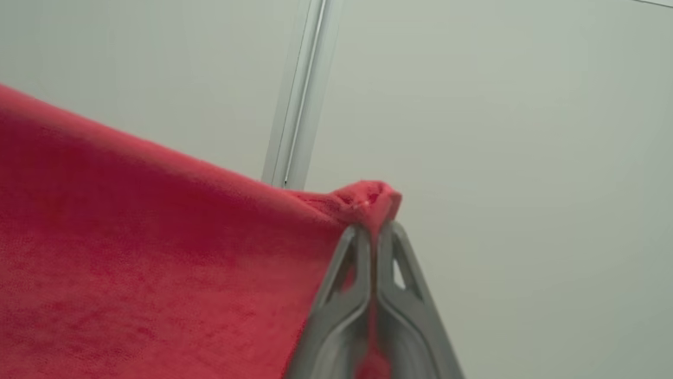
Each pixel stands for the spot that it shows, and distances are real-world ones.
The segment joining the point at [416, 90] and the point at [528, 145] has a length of 19 cm.
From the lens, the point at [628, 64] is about 60 cm away.
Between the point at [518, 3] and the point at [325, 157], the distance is 38 cm.
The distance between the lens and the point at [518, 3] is 63 cm.
